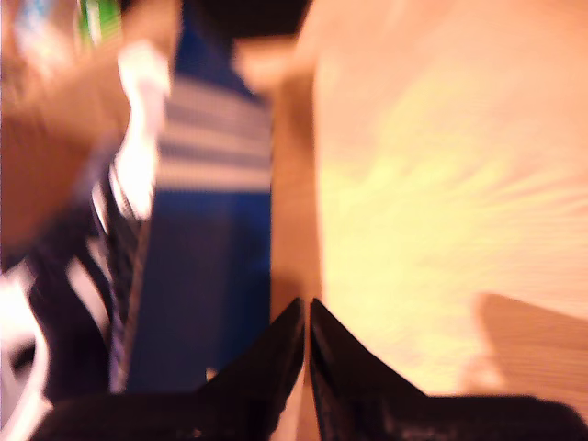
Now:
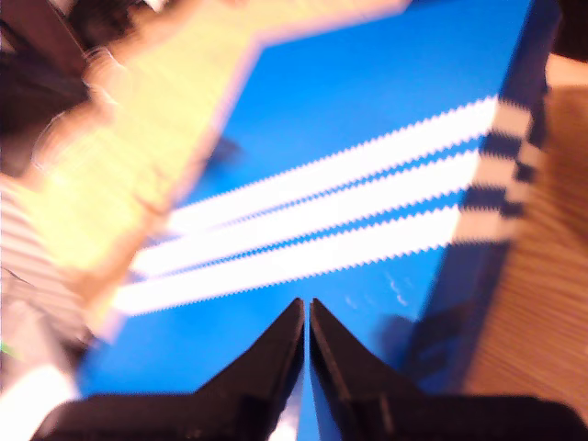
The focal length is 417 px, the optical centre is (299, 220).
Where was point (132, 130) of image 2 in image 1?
out of view
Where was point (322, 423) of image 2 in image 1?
on the gripper
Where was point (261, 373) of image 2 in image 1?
on the gripper
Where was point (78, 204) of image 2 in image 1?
out of view
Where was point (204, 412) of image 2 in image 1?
on the gripper
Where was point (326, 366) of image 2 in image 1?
on the gripper
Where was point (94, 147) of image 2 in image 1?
out of view
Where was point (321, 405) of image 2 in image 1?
on the gripper
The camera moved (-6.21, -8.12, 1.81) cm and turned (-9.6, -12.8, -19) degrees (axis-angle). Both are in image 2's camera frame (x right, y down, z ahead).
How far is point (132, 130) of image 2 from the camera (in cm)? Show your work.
In image 1: out of view, so can't triangulate
Estimated depth ≈ 60.2 cm
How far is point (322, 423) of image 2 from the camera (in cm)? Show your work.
In image 1: it moves with the camera, so can't triangulate
Estimated depth ≈ 10.3 cm
